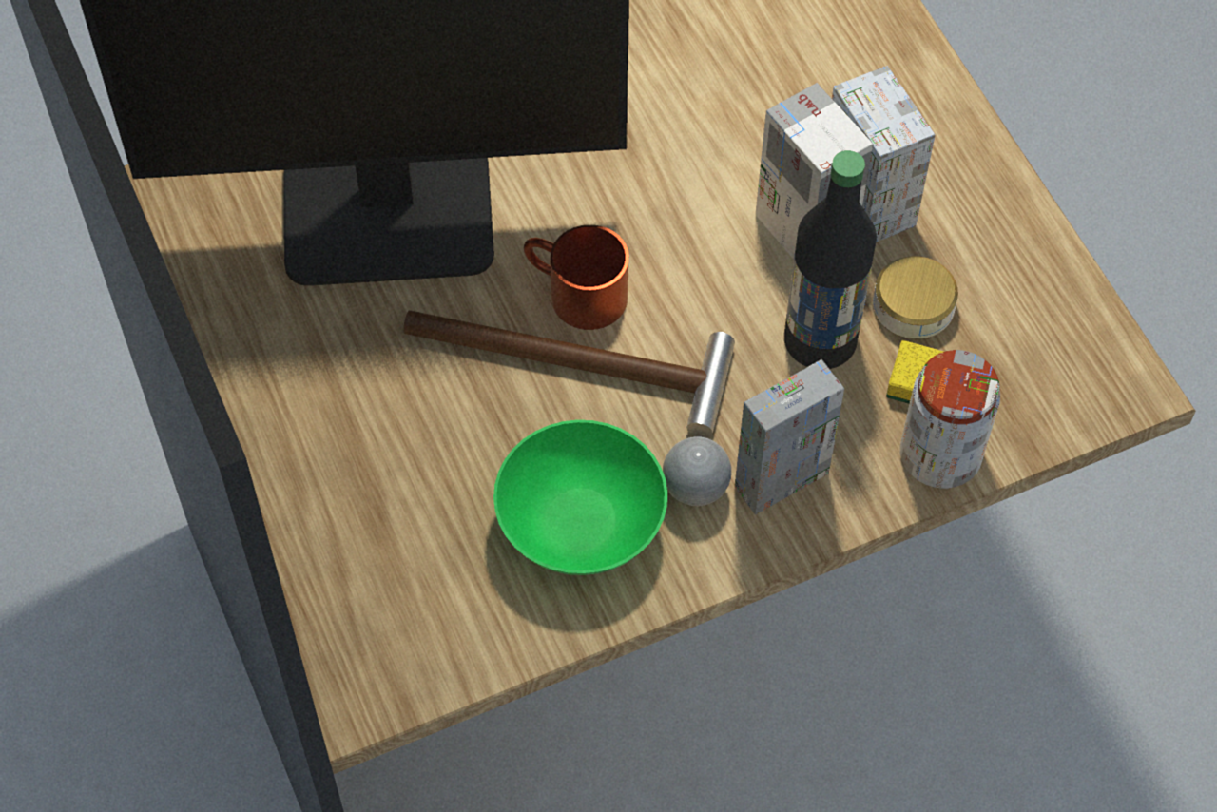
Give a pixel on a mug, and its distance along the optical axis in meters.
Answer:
(585, 275), 2.357 meters

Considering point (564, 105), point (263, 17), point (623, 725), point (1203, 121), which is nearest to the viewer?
point (263, 17)

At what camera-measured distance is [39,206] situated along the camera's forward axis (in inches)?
133.84

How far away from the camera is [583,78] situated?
221.9 cm

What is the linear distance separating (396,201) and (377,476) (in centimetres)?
32.4

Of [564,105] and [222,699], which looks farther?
[222,699]

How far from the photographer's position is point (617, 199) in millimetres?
2412

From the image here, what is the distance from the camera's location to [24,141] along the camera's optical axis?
3462mm

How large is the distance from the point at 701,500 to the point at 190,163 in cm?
62.4

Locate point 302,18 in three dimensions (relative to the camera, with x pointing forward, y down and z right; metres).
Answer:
(2.111, -0.363, -0.286)

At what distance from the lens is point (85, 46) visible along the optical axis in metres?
3.557

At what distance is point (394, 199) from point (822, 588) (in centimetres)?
98.8

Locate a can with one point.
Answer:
[915, 297]

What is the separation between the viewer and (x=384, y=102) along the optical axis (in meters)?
2.227

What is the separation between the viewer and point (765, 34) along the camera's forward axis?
8.293 feet

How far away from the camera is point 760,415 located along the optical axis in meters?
2.084

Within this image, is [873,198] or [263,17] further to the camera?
[873,198]

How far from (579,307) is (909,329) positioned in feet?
1.110

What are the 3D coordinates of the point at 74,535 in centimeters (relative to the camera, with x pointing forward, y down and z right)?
(311.8, 18.0, -73.9)
